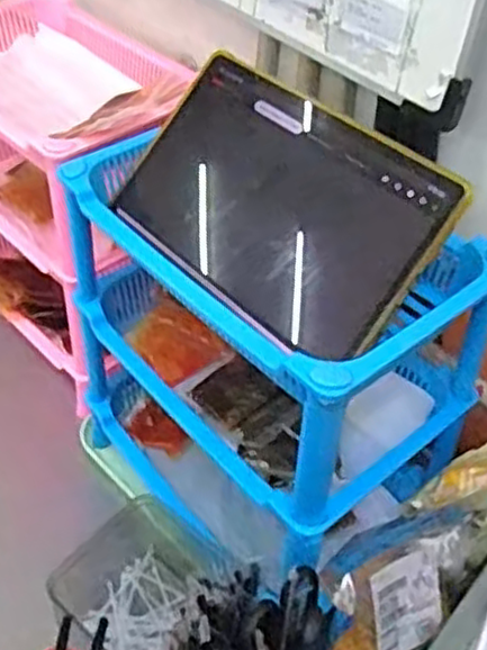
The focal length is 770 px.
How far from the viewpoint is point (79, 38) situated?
842 millimetres

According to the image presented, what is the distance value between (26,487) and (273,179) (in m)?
0.482

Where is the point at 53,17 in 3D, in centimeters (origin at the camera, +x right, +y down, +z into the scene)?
(-21.4, -34.4, 82.8)

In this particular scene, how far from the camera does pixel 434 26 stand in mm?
542

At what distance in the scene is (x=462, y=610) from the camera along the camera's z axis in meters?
0.606

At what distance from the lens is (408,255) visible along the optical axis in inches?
19.54

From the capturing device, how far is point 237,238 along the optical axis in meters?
0.563

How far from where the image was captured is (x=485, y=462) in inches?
24.61

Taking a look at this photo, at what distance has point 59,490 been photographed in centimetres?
86.9

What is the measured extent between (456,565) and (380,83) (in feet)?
1.240

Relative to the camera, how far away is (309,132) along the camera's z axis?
0.558 m

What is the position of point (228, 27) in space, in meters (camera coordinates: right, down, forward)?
(-0.015, -0.292, 0.724)

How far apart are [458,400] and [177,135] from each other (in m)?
0.306

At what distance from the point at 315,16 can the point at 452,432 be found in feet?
1.212

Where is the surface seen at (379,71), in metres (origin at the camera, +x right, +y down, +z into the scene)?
(0.111, -0.206, 0.603)

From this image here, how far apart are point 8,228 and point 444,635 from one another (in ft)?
1.675

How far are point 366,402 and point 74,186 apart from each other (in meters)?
0.305

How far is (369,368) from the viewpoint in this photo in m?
0.464
